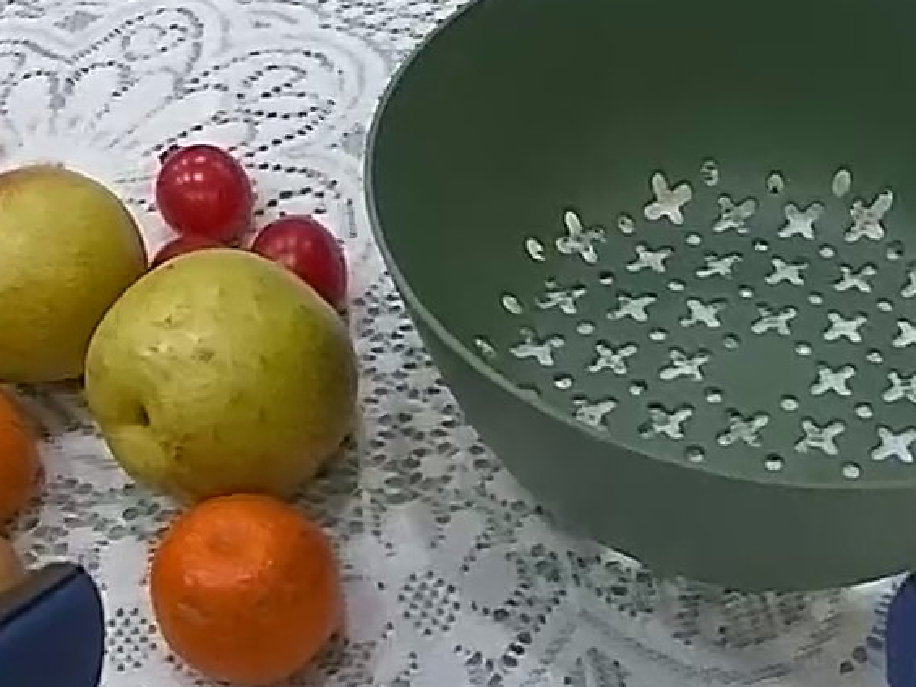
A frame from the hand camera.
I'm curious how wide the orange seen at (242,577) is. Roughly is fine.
4 cm
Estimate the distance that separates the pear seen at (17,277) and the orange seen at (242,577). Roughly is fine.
11 cm
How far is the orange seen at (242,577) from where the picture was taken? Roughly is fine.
26 cm
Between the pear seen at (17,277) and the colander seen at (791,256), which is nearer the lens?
The pear
